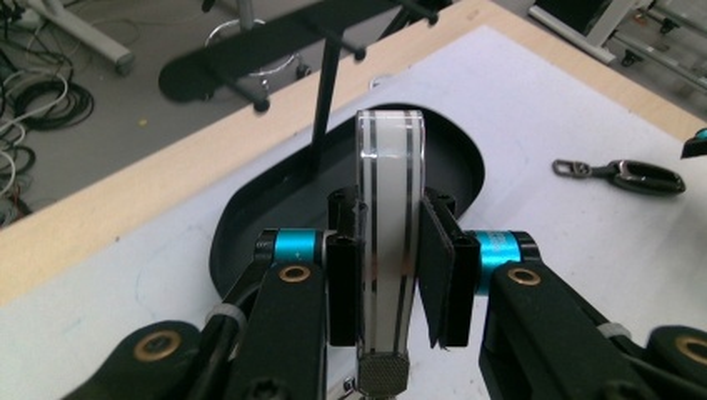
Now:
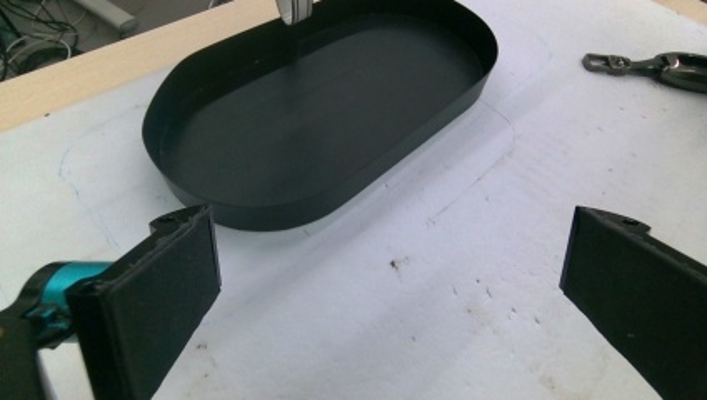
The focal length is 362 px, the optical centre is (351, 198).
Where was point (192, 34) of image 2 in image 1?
[224, 141]
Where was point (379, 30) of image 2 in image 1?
hidden
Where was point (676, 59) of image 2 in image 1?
[625, 167]
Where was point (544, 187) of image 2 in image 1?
hidden
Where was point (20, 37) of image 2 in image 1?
[17, 72]
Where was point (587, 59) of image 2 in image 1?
[556, 164]
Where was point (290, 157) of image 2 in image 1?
hidden
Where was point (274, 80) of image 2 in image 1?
[302, 198]
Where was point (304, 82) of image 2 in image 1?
[326, 198]
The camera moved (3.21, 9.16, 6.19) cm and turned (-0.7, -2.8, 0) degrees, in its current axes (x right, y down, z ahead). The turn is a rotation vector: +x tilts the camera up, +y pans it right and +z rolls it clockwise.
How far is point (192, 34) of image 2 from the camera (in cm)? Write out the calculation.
Same point in image 1: (224, 141)
Lens distortion: small
With the camera's turn undone = (224, 141) rotated by (0.7, 2.8, 0) degrees = (243, 137)
Disparity in y = 137 − 34 = 103 px
Pixels from centre = 137 − 198 = -61 px
Depth = (focal length × move down − pixels from centre × move ahead) ÷ disparity = (362 × 9.16 − (-61) × 6.19) ÷ 103 = (3315.92 − (-377.59)) ÷ 103 = 3693.51 ÷ 103 = 35.9 cm
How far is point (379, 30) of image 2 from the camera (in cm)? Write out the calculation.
Same point in image 1: hidden, so can't triangulate
Depth by eye ≈ 34.9 cm
